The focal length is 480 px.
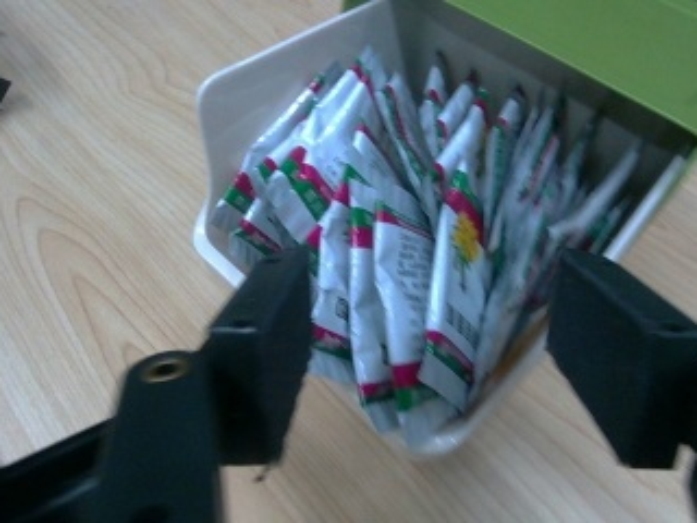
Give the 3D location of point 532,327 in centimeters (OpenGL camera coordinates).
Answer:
(6.2, -2.2, -15.5)

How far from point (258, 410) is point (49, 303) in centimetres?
20.4

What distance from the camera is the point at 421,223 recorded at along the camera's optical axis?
0.165m

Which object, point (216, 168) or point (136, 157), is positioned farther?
point (136, 157)

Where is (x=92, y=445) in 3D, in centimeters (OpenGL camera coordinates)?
(-3.5, -2.5, -6.8)

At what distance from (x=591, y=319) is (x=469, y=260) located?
7.4cm

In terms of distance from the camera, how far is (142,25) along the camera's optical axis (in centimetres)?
39.0

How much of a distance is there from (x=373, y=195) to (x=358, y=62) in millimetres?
61

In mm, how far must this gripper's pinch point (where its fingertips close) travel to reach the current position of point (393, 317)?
37

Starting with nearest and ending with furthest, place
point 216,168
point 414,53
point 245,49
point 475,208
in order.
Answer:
point 475,208 → point 216,168 → point 414,53 → point 245,49

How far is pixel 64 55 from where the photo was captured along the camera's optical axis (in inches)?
14.12

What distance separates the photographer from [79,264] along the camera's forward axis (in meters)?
0.247

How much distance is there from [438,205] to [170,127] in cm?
22.0

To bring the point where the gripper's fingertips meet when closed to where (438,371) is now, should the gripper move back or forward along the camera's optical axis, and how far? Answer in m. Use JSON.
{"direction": "forward", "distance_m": 0.031}

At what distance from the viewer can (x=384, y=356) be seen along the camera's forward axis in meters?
0.151

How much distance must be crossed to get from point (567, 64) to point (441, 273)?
8.3cm

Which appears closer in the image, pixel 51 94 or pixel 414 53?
pixel 414 53

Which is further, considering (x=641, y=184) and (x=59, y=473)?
(x=641, y=184)

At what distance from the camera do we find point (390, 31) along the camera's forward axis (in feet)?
0.686

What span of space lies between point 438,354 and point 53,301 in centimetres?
19.0

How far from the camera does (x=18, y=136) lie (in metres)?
0.300

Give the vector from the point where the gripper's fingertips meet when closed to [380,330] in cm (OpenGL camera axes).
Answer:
(-0.7, -1.6, -4.1)

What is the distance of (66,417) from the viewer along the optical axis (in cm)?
20.2

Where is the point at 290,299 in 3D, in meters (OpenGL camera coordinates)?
(-0.010, -0.007, -0.085)

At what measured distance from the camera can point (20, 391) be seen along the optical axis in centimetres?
20.8

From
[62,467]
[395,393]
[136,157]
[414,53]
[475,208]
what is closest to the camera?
[62,467]

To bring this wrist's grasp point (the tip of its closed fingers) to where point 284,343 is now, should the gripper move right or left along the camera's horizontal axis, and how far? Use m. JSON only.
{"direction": "left", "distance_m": 0.028}
